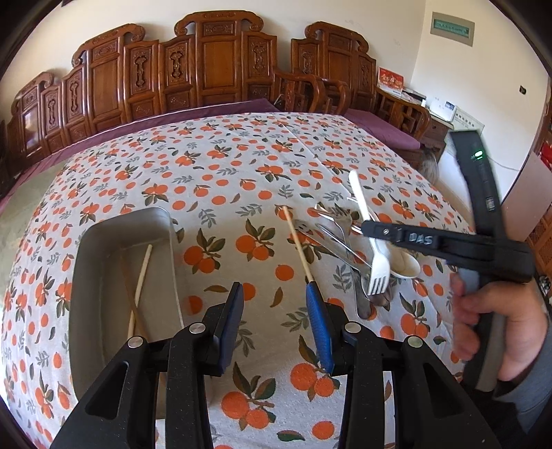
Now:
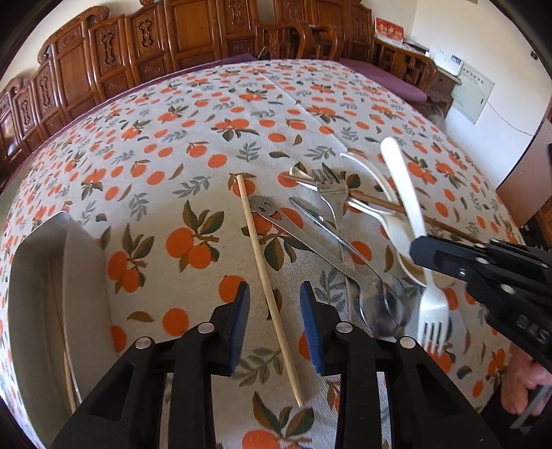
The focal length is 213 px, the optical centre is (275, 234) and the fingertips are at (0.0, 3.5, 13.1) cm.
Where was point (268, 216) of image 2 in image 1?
[305, 232]
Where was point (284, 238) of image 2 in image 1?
[313, 246]
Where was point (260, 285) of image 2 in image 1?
[301, 271]
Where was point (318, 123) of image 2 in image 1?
[331, 174]
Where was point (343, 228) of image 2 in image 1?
[349, 242]
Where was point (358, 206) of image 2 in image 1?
[358, 229]
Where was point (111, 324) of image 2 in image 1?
[188, 295]
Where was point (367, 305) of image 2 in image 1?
[365, 284]
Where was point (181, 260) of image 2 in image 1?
[248, 254]
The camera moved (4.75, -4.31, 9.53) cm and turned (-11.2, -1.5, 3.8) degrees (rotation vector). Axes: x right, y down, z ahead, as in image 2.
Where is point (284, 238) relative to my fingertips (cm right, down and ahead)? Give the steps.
Match in image 1: (313, 246)
Lens distortion: small
Corrected for the turn = (313, 246) rotated by (11.2, 1.5, -3.8) degrees = (319, 201)
Parallax in y = 201 - 238 = -37 px
Pixels from centre = 201 - 234 = -33 px
Depth = (focal length × move down - pixels from centre × move ahead) / parallax = (213 × (-4.31) - (-33) × 9.53) / (-37) = (-918.03 - (-314.49)) / (-37) = -603.54 / (-37) = 16.3 cm
Right of the camera = (x - centre x) × depth / focal length = (284 - 275) × 16.3 / 213 = 0.7 cm
Down from the camera = (y - centre y) × depth / focal length = (238 - 234) × 16.3 / 213 = 0.3 cm
From the fingertips = (right, down, depth) - fingertips = (0.7, 0.3, 16.3) - (0.0, 3.5, 13.1) = (0.7, -3.2, 3.2) cm
Between the fingers? no
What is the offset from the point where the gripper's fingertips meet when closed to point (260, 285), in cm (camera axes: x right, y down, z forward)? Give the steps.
Match in image 1: (301, 271)
Lens distortion: small
Corrected for the turn = (301, 271) rotated by (11.2, 1.5, -3.8) degrees = (307, 227)
Parallax in y = 227 - 285 = -58 px
Pixels from centre = 227 - 234 = -7 px
Depth = (focal length × move down - pixels from centre × move ahead) / parallax = (213 × (-4.31) - (-7) × 9.53) / (-58) = (-918.03 - (-66.71)) / (-58) = -851.32 / (-58) = 14.7 cm
Right of the camera = (x - centre x) × depth / focal length = (260 - 275) × 14.7 / 213 = -1.0 cm
Down from the camera = (y - centre y) × depth / focal length = (285 - 234) × 14.7 / 213 = 3.5 cm
From the fingertips = (right, down, depth) - fingertips = (-1.0, 3.5, 14.7) - (0.0, 3.5, 13.1) = (-1.0, 0.0, 1.6) cm
Between the fingers? no
